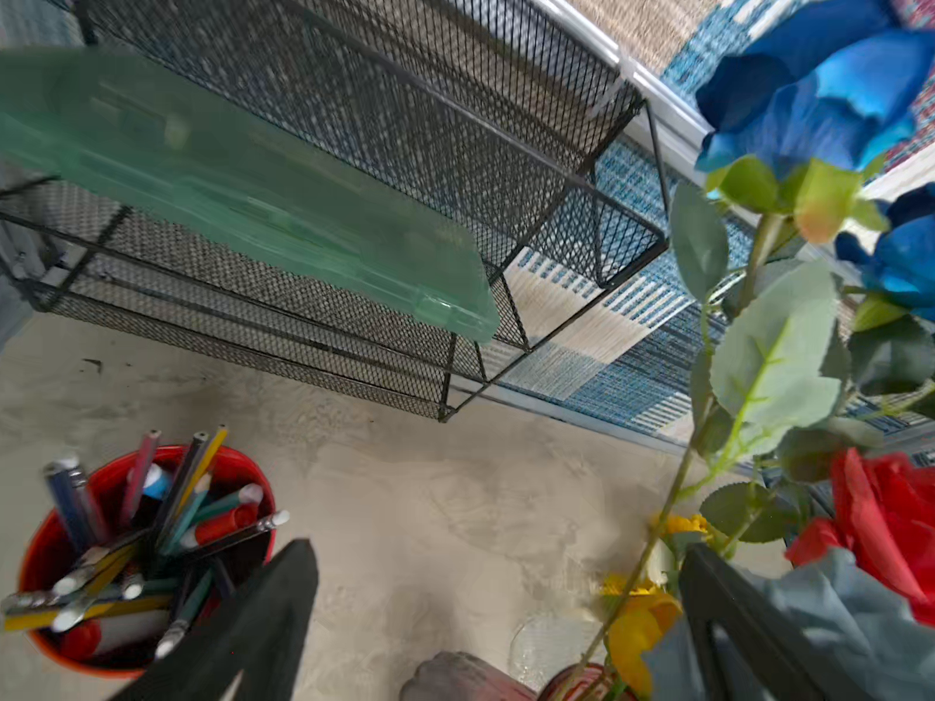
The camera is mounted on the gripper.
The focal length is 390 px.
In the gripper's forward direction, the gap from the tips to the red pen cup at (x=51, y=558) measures 6.6 cm.
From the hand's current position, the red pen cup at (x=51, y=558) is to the left.
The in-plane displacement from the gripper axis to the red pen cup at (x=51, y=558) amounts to 22.9 cm left and 9.1 cm down.
